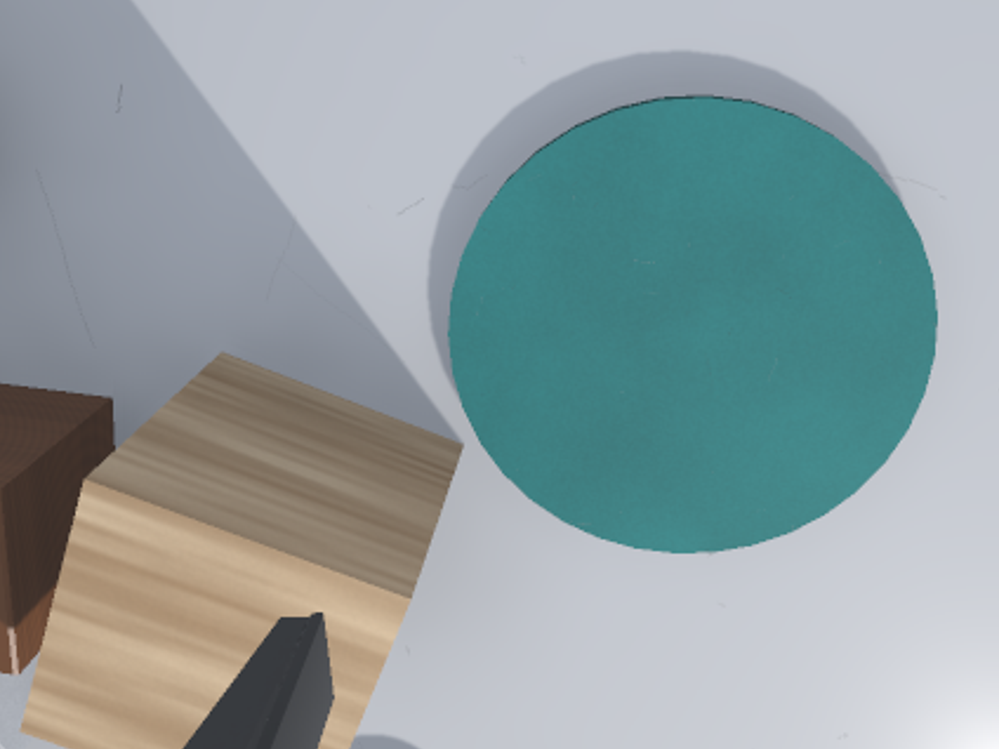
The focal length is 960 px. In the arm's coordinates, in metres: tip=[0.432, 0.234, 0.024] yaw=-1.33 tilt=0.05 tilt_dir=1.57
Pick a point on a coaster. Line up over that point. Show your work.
Coaster: pixel (693, 323)
Where the gripper would land: (653, 400)
Error right in the picture ≈ 0.008 m
Error up in the picture ≈ 0.016 m
Picture right, in the arm's axes = (cos(yaw), sin(yaw)) = (cos(-1.33), sin(-1.33)) = (0.238, -0.971)
Picture up, in the arm's axes = (-sin(yaw), cos(yaw)) = (0.971, 0.238)
Move = error right × picture right + error up × picture up = 0.008 × (0.238, -0.971) + 0.016 × (0.971, 0.238) = (0.017, -0.004) m
Target = tip + move = (0.432, 0.234) + (0.017, -0.004) = (0.449, 0.230) m
Length of the move = √(0.017² + (-0.004)²) = 0.017 m
Lined up already (within 0.02 m)? 0.017 < 0.02, so yes
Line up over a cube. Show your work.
Cube: pixel (229, 559)
Where the gripper would land: (653, 400)
Error right in the picture ≈ -0.064 m
Error up in the picture ≈ -0.004 m
Picture right, in the arm's axes = (cos(yaw), sin(yaw)) = (cos(-1.33), sin(-1.33)) = (0.238, -0.971)
Picture up, in the arm's axes = (-sin(yaw), cos(yaw)) = (0.971, 0.238)
Move = error right × picture right + error up × picture up = -0.064 × (0.238, -0.971) + (-0.004) × (0.971, 0.238) = (-0.019, 0.061) m
Target = tip + move = (0.432, 0.234) + (-0.019, 0.061) = (0.413, 0.295) m
Length of the move = √((-0.019)² + 0.061²) = 0.064 m
Lined up already (within 0.02 m)? 0.064 ≥ 0.02, so no
